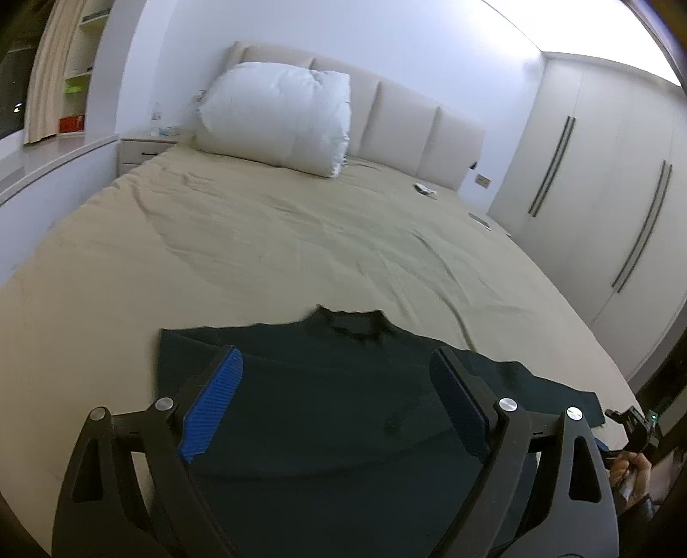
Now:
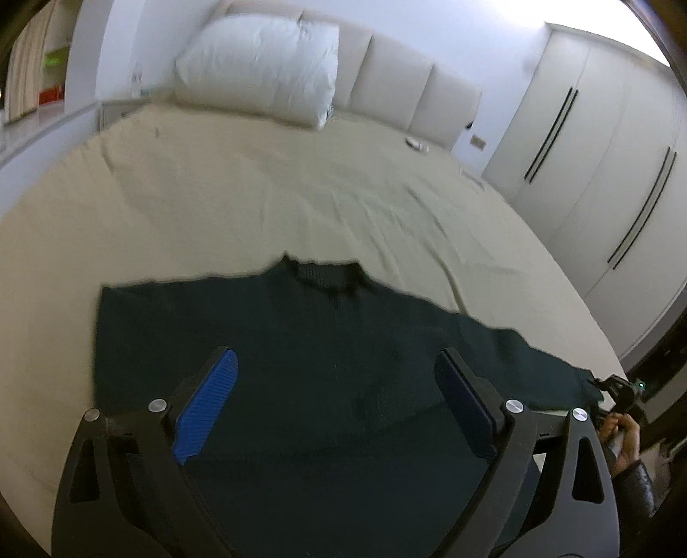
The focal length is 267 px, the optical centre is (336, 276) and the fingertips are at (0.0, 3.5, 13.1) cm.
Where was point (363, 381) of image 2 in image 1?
[389, 408]
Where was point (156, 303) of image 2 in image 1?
[209, 346]
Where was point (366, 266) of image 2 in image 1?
[387, 314]
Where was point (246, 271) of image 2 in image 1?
[287, 320]
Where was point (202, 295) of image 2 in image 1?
[250, 339]
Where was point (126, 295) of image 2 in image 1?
[182, 339]
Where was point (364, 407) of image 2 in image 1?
[385, 432]
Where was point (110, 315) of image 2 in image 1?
[169, 357]
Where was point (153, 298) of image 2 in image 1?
[206, 342]
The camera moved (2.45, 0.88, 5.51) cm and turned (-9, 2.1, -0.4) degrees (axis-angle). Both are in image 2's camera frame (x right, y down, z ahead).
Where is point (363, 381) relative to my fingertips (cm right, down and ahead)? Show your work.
In image 1: (389, 408)
Lens distortion: too large to triangulate
Estimated depth: about 24.2 cm
Right of the camera: about 2.6 cm
Down from the camera: about 10.0 cm
From the fingertips = (right, down, depth) - fingertips = (2.6, 10.0, 24.2) - (0.0, 3.5, 13.1) = (2.6, 6.5, 11.1) cm
Would the fingertips close on that exact spot? no
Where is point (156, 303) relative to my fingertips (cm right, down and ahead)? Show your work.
In image 1: (209, 346)
Lens distortion: too large to triangulate
Estimated depth: about 20.9 cm
Right of the camera: about -17.0 cm
Down from the camera: about 2.5 cm
From the fingertips = (right, down, depth) - fingertips = (-17.0, 2.5, 20.9) - (0.0, 3.5, 13.1) = (-17.0, -1.0, 7.8) cm
Would the fingertips close on that exact spot? no
